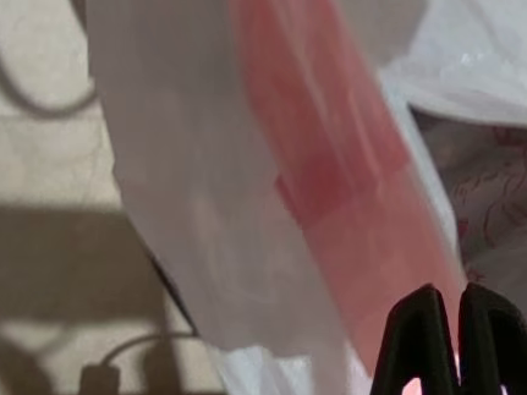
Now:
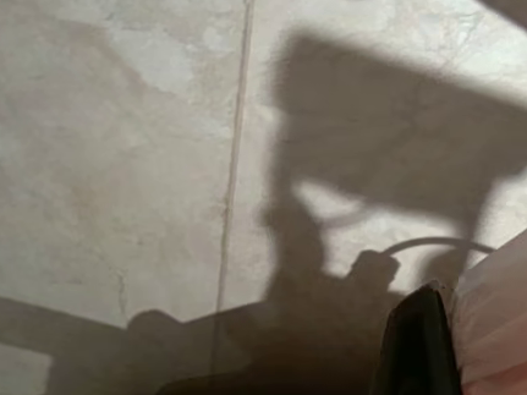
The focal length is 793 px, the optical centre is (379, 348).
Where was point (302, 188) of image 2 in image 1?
[5, 329]
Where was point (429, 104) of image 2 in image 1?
[85, 231]
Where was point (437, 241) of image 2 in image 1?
[142, 340]
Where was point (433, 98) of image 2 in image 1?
[86, 226]
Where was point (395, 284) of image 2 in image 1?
[123, 386]
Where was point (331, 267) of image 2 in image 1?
[61, 389]
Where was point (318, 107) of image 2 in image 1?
out of view
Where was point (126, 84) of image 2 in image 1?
out of view
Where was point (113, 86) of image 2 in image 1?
out of view
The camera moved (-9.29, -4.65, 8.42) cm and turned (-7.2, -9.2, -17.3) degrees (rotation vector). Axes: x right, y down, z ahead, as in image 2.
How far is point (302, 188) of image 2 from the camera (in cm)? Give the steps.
Same point in image 1: (5, 329)
Lens distortion: small
Corrected for the turn = (5, 329) rotated by (7.2, 9.2, 17.3) degrees = (180, 146)
Parallax in x = 180 − 302 = -122 px
Pixels from centre = 180 − 379 = -199 px
Depth = (focal length × move right − pixels from centre × move ahead) / parallax = (793 × (-9.29) − (-199) × 8.42) / (-122) = (-7366.97 − (-1675.58)) / (-122) = -5691.39 / (-122) = 46.7 cm
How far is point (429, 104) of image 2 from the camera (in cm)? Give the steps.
Same point in image 1: (85, 231)
Lens distortion: small
Corrected for the turn = (85, 231) rotated by (7.2, 9.2, 17.3) degrees = (276, 71)
Parallax in x = 276 − 429 = -153 px
Pixels from centre = 276 − 379 = -103 px
Depth = (focal length × move right − pixels from centre × move ahead) / parallax = (793 × (-9.29) − (-103) × 8.42) / (-153) = (-7366.97 − (-867.26)) / (-153) = -6499.71 / (-153) = 42.5 cm
